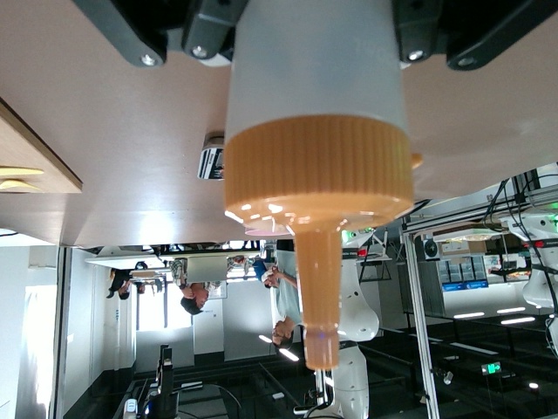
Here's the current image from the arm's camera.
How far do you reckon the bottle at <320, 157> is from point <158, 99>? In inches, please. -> 12.7 inches or so.
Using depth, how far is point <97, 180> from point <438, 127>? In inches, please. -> I'd say 22.3 inches.
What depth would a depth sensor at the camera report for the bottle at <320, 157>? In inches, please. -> Close to 2.9 inches.
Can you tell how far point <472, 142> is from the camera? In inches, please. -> That's 20.9 inches.
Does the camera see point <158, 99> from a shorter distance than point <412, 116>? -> yes
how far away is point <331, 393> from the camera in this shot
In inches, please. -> I'd estimate 45.2 inches.
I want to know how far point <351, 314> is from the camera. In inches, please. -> About 39.6 inches from the camera.
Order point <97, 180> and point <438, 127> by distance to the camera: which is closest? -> Point <438, 127> is nearer the lens.
